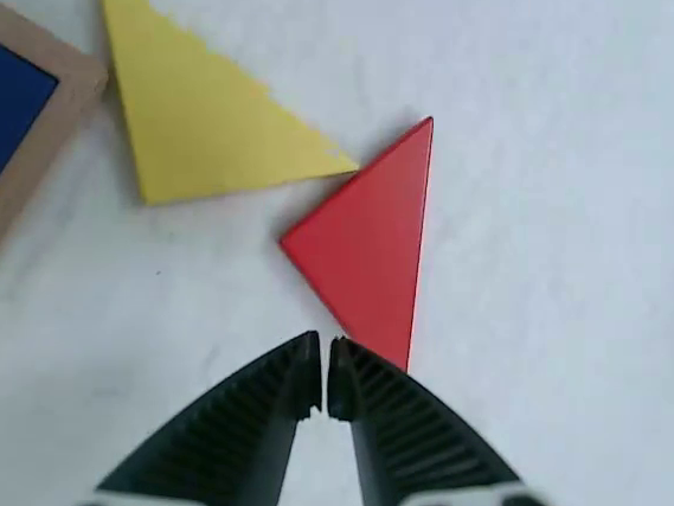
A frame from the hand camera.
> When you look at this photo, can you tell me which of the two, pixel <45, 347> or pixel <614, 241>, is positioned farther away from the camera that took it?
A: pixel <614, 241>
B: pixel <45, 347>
A
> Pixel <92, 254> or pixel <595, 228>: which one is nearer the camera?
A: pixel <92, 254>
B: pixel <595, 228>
A
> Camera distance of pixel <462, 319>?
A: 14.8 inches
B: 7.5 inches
B
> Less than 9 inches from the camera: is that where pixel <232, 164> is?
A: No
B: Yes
B
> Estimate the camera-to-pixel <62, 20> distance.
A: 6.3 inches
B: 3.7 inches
A
